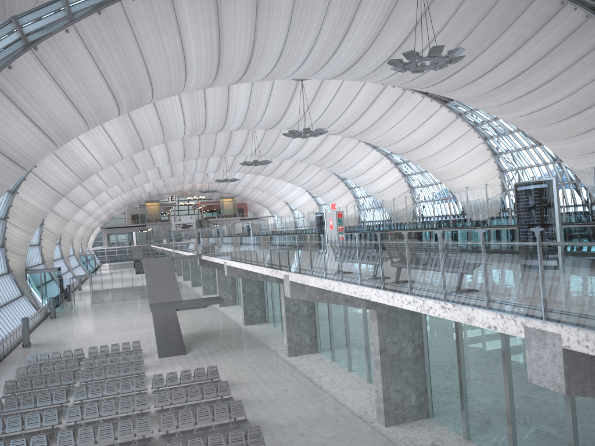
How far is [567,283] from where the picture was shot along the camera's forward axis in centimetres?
548

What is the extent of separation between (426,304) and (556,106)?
3627 cm

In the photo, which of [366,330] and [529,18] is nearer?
[366,330]

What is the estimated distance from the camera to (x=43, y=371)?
2335 cm

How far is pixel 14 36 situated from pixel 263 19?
40.1ft

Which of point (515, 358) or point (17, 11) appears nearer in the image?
point (515, 358)

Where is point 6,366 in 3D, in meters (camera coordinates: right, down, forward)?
(-15.49, 7.64, 27.38)

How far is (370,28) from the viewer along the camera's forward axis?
101 ft

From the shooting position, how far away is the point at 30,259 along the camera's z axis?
5333 centimetres

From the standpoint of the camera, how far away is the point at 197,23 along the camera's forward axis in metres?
26.5

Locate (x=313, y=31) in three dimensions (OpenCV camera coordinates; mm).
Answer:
(925, -11116, 29827)

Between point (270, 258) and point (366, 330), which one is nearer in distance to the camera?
point (270, 258)

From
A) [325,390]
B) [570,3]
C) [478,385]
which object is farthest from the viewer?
[570,3]

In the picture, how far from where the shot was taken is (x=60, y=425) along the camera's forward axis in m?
17.9

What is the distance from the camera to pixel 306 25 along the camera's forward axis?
29.2 meters

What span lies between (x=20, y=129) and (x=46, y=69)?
12.3 ft

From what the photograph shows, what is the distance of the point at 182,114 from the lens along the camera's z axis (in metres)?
45.3

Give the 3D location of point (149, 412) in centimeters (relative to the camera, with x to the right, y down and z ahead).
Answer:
(-503, 646, 1754)

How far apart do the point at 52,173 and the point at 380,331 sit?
35.9 meters

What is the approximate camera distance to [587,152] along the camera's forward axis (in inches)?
1633

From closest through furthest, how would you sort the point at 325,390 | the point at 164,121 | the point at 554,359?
the point at 554,359, the point at 325,390, the point at 164,121

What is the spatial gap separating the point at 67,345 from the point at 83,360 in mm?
6770

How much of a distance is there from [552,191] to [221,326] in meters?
27.8
